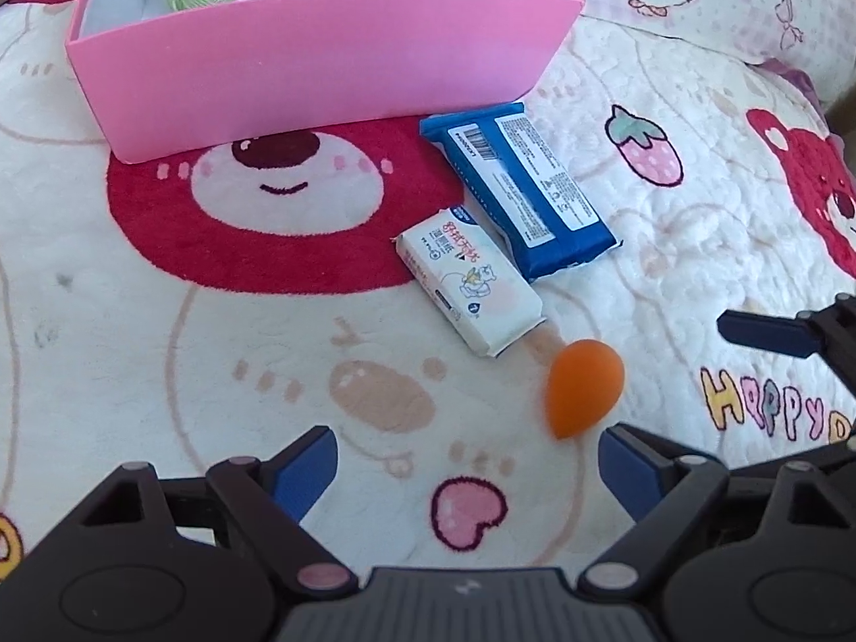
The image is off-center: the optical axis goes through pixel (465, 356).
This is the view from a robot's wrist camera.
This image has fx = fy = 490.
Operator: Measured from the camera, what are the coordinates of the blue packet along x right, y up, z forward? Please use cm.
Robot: 4.0, 7.1, 28.6
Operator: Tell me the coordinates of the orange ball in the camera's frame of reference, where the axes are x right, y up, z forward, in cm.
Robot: 6.1, -3.0, 24.2
